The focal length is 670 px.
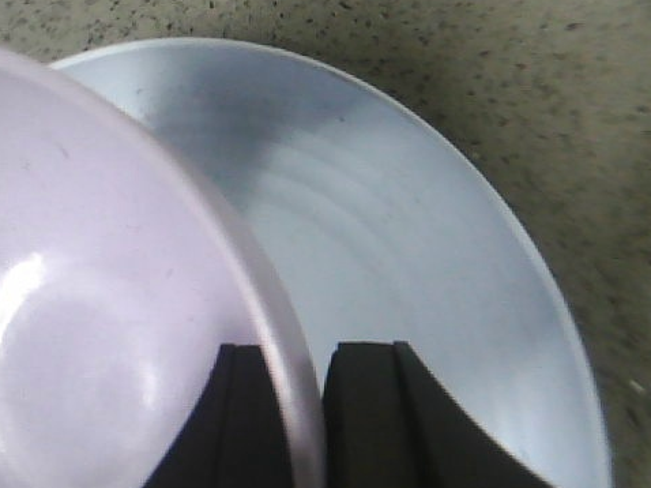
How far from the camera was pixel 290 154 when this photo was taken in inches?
7.75

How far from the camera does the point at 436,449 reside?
0.083 metres

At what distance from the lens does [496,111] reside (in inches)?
8.09

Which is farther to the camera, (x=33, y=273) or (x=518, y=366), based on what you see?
(x=518, y=366)

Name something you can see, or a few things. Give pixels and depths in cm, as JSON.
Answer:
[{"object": "light blue plate", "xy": [422, 263], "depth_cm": 19.0}, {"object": "lavender bowl", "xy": [56, 319], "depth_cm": 15.3}]

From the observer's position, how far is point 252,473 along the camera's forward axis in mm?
82

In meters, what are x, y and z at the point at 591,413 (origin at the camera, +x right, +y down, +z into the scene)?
(0.064, 0.041, 0.167)

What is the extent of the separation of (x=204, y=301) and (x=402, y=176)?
74 millimetres

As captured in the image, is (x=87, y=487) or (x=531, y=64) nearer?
(x=87, y=487)

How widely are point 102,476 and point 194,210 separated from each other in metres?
0.085

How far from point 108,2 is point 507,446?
0.190m

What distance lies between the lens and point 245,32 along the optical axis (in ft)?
0.727

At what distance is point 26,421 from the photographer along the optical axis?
0.508ft

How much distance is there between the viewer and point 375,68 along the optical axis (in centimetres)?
21.3

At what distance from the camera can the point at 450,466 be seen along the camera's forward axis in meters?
0.079

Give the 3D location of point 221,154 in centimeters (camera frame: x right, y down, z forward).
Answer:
(-3.1, -2.7, 20.0)

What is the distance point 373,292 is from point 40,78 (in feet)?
0.376
